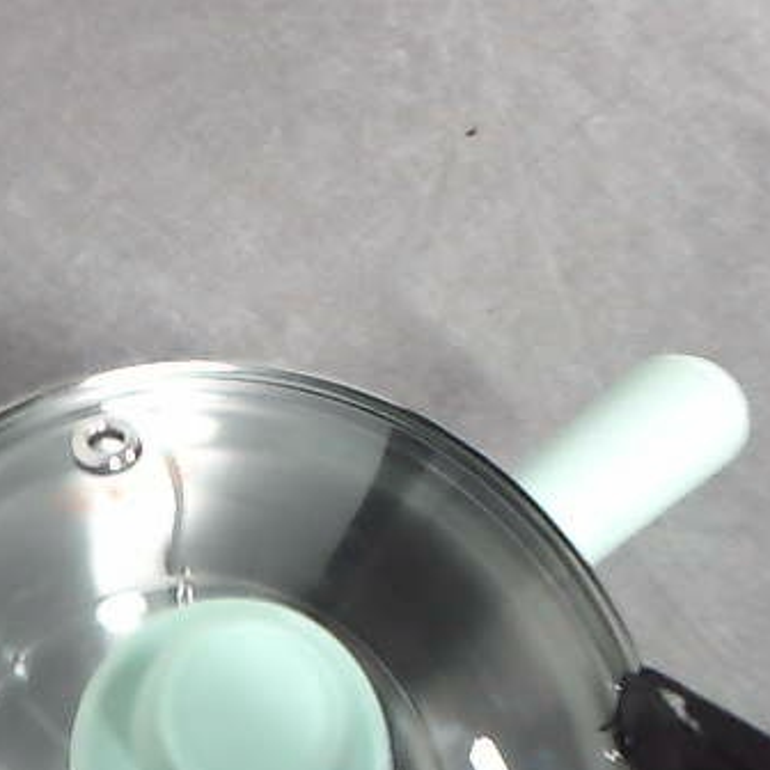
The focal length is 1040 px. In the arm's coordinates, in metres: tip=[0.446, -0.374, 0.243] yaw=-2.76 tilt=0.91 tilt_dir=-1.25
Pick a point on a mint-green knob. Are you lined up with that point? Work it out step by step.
Mint-green knob: at (234, 761)
Going straight down, the gripper lands at: (260, 752)
Error right in the image: about -0.003 m
Error up in the image: about -0.002 m
Image right, in the arm's axes = (cos(yaw), sin(yaw)) = (cos(-2.76), sin(-2.76)) = (-0.928, -0.372)
Image up, in the arm's axes = (-sin(yaw), cos(yaw)) = (0.372, -0.928)
Move = error right * image right + error up * image up = -0.003 * (-0.928, -0.372) + (-0.002) * (0.372, -0.928) = (0.002, 0.003) m
New position = tip + move = (0.446, -0.374) + (0.002, 0.003) = (0.448, -0.371) m
Distance to move = sqrt(0.002^2 + 0.003^2) = 0.004 m
Lined up (within 0.02 m)? 0.004 < 0.02, so yes
